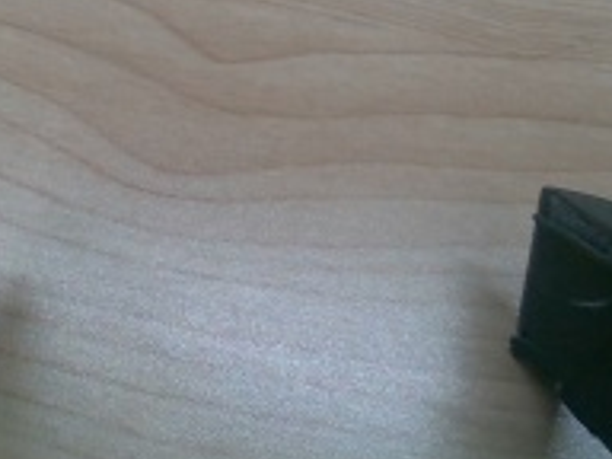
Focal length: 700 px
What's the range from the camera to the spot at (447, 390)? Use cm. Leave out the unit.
10.4
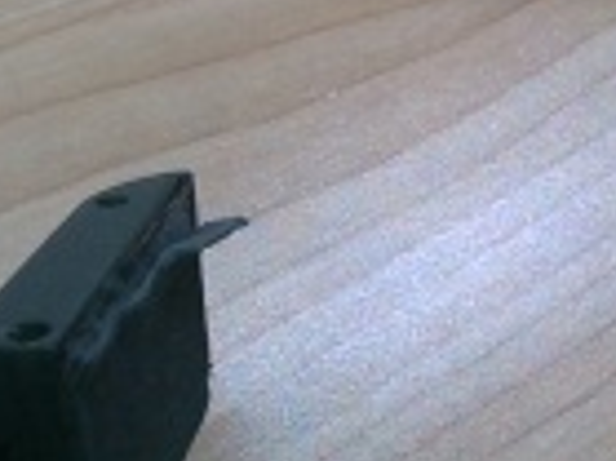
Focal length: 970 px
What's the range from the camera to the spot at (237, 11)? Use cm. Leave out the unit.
15.3
